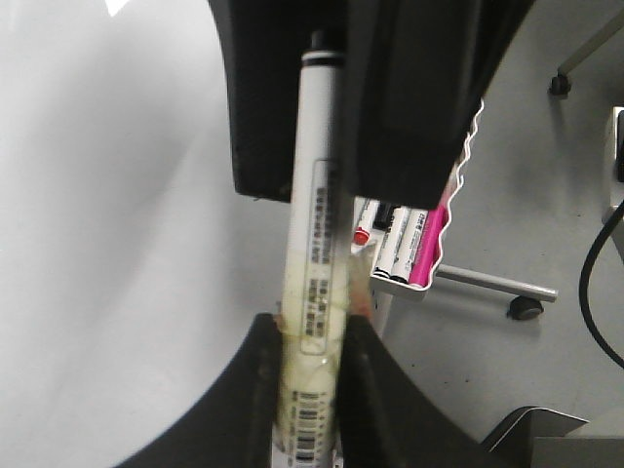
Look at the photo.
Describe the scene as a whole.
A dark gripper is close to the camera with a long, pale marker-like stick at its tip. A broad white surface fills the left side, and a small holder of similar items is behind the gripper. Metal legs with casters stand on a grey floor to the right.
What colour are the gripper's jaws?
Black
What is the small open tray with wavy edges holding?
Several marker-like sticks are lying in the tray.
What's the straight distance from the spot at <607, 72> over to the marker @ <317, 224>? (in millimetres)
1574
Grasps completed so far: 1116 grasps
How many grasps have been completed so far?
1116 grasps
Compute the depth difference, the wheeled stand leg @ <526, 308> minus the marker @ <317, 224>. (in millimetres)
954
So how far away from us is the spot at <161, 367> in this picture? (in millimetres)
244
